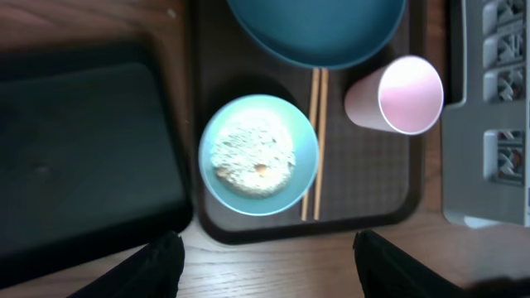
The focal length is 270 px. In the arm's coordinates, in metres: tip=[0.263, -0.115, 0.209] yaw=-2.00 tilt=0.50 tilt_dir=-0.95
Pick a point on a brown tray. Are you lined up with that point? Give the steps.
Brown tray: pixel (373, 181)
Spot straight below the gripper: (216, 175)
Offset right in the image ≈ 0.206 m
Offset up in the image ≈ -0.015 m
Image right, in the arm's axes = (cos(yaw), sin(yaw)) = (cos(-2.00), sin(-2.00)) = (-0.416, -0.909)
Image up, in the arm's axes = (-sin(yaw), cos(yaw)) = (0.909, -0.416)
Move = offset right × image right + offset up × image up = 0.206 × (-0.416, -0.909) + (-0.015) × (0.909, -0.416) = (-0.099, -0.181) m
New position = tip + move = (0.263, -0.115) + (-0.099, -0.181) = (0.164, -0.296) m
Length of the move = √((-0.099)² + (-0.181)²) = 0.206 m
Lined up (within 0.02 m)? 0.206 ≥ 0.02, so no
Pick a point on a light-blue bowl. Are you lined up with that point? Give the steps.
Light-blue bowl: pixel (258, 207)
Spot straight below the gripper: (216, 175)
Offset right in the image ≈ 0.043 m
Offset up in the image ≈ -0.033 m
Image right, in the arm's axes = (cos(yaw), sin(yaw)) = (cos(-2.00), sin(-2.00)) = (-0.416, -0.909)
Image up, in the arm's axes = (-sin(yaw), cos(yaw)) = (0.909, -0.416)
Move = offset right × image right + offset up × image up = 0.043 × (-0.416, -0.909) + (-0.033) × (0.909, -0.416) = (-0.048, -0.025) m
New position = tip + move = (0.263, -0.115) + (-0.048, -0.025) = (0.215, -0.140) m
Length of the move = √((-0.048)² + (-0.025)²) = 0.054 m
Lined up (within 0.02 m)? 0.054 ≥ 0.02, so no
